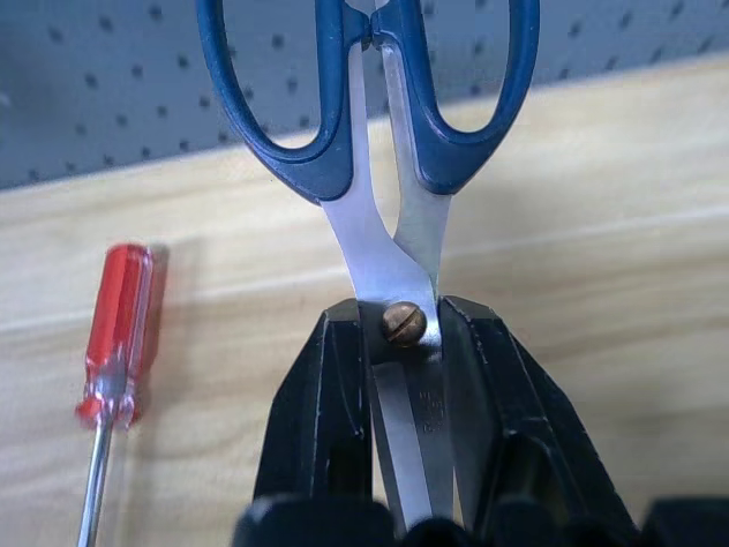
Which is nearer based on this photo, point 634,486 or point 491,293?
point 634,486

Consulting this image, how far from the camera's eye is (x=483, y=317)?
87 mm

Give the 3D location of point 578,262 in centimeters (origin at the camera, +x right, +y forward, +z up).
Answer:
(8.8, 18.7, 0.5)

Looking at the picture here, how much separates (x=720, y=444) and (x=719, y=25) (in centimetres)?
21.2

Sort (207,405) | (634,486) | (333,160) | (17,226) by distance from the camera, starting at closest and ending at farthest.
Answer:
(333,160)
(634,486)
(207,405)
(17,226)

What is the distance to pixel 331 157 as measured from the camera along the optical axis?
96 mm

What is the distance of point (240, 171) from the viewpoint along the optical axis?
0.25m

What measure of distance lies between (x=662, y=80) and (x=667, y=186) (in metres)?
0.07

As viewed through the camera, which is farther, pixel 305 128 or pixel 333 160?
pixel 305 128

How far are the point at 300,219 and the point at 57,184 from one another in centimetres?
16.7

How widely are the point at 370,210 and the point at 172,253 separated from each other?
165 millimetres

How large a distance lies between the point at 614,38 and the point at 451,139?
20.3cm

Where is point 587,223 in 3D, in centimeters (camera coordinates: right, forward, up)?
(9.6, 19.5, 2.2)

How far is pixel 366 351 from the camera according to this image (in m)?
0.08

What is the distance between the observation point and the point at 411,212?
0.326 ft

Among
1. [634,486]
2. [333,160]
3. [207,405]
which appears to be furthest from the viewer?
[207,405]

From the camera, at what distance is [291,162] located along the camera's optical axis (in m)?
0.10

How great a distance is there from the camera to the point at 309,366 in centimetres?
7.7

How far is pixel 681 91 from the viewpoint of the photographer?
8.85 inches

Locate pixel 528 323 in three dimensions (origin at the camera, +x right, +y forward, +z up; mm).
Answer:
(64, 177, -20)

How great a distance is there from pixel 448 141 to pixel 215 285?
0.497 feet

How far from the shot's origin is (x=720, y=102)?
0.712ft

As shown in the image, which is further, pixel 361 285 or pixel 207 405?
pixel 207 405
